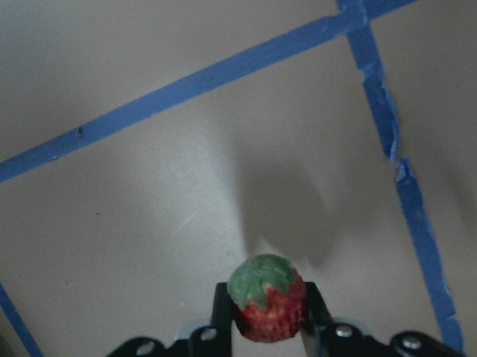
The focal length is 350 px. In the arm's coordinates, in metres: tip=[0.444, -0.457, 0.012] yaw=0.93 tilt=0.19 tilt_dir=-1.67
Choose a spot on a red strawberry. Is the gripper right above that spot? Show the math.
Red strawberry: at (267, 289)
Where the gripper would land: (265, 303)
Offset right in the picture ≈ 0.004 m
Offset up in the picture ≈ 0.025 m
Picture right, in the arm's axes = (cos(yaw), sin(yaw)) = (cos(0.93), sin(0.93)) = (0.598, 0.802)
Picture up, in the arm's axes = (-sin(yaw), cos(yaw)) = (-0.802, 0.598)
Move = offset right * picture right + offset up * picture up = 0.004 * (0.598, 0.802) + 0.025 * (-0.802, 0.598) = (-0.018, 0.018) m
Goal = tip + move = (0.444, -0.457) + (-0.018, 0.018) = (0.426, -0.439) m
Length of the move = sqrt((-0.018)^2 + 0.018^2) = 0.025 m
Lined up (within 0.02 m)? 0.025 >= 0.02, so no
